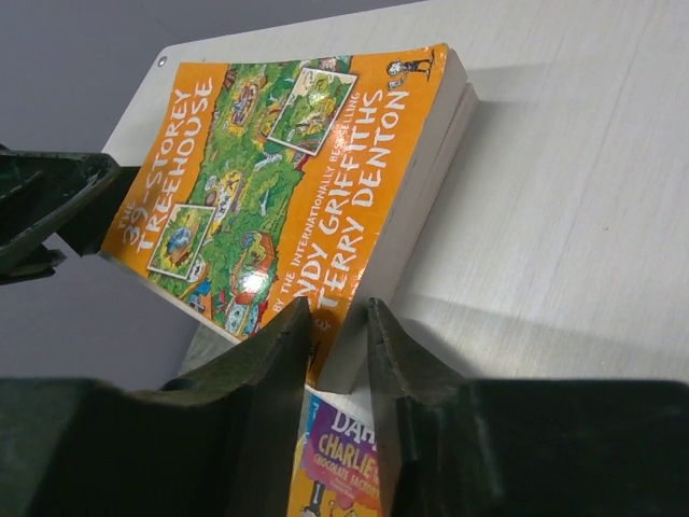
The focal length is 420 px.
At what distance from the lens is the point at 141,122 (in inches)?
14.31

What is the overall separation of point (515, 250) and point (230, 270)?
11.6cm

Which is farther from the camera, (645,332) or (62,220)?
(62,220)

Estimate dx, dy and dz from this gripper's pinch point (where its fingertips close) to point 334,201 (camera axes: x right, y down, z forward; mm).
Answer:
(-2, -39, 14)

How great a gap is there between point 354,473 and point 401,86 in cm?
38.5

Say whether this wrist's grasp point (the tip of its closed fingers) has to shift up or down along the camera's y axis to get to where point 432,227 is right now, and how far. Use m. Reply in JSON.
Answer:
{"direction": "up", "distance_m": 0.030}

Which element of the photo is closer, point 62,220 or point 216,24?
point 62,220

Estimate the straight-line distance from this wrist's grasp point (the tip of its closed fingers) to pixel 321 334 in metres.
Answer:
0.011

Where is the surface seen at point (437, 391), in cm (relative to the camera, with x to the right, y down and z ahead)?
(1.4, 2.3, 7.1)

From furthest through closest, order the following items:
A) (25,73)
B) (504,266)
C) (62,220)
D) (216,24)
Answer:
(216,24), (25,73), (62,220), (504,266)

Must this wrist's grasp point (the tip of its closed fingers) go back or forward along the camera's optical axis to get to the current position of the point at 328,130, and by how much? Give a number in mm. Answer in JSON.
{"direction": "forward", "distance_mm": 29}

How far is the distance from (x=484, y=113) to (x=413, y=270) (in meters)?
0.072

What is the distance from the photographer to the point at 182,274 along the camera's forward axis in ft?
0.671

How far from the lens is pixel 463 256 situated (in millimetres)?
154

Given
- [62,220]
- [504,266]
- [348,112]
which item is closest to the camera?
[504,266]

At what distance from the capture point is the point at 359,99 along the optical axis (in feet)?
0.571

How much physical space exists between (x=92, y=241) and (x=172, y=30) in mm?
541

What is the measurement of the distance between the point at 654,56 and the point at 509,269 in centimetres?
8.8

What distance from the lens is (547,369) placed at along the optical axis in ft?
0.412

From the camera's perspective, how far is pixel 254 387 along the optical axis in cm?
7.3

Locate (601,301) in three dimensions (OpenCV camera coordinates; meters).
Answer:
(0.074, 0.013, 0.125)

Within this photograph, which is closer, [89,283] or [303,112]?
[303,112]

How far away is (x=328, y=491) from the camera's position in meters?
0.433

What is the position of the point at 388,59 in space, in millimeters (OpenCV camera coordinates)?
(14, -79, 170)

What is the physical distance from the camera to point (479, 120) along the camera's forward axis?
17.3 centimetres

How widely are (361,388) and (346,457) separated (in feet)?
1.054

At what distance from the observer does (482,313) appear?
142 mm
